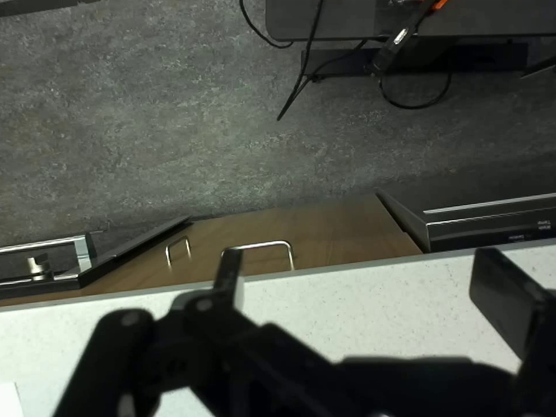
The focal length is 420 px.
Checking the spot at pixel column 505, row 136 against the spot at pixel column 5, row 291, the one with less depth is the spot at pixel column 5, row 291.
The estimated depth of the spot at pixel column 289, row 158 from the camera is 1.4 metres.
Measured point to point, the spot at pixel column 5, row 291 and the spot at pixel column 277, row 193 are 0.9 metres apart.
From the viewpoint of this photo, the spot at pixel column 339, row 191 is 1.4 metres away.
In this image, the depth of the spot at pixel column 22, row 171 is roughly 1.6 metres.
